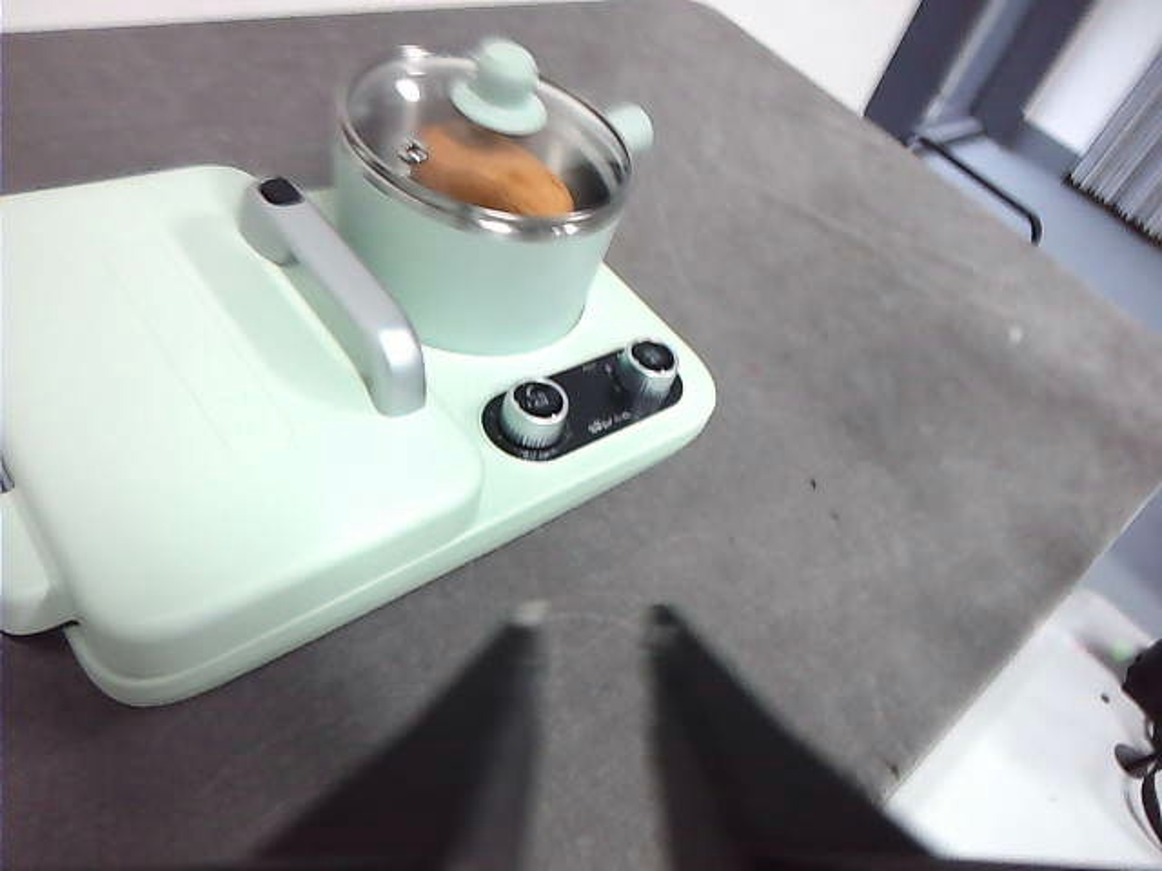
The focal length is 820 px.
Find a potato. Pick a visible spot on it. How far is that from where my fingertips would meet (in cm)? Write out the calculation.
Where the fingertips would meet: pixel (601, 634), depth ≈ 12.3 cm
Potato: pixel (494, 176), depth ≈ 43.4 cm
Forward = object depth - fingertip depth = 43.4 - 12.3 = 31.1 cm
Right of the fingertips ≈ -5.4 cm
Down from the fingertips ≈ -16.6 cm
Straight-line distance = √(forward² + right² + down²) = √(31.1² + (-5.4)² + (-16.6)²) = 35.7 cm
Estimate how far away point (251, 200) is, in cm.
39.0
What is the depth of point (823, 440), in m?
0.58
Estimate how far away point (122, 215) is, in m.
0.40
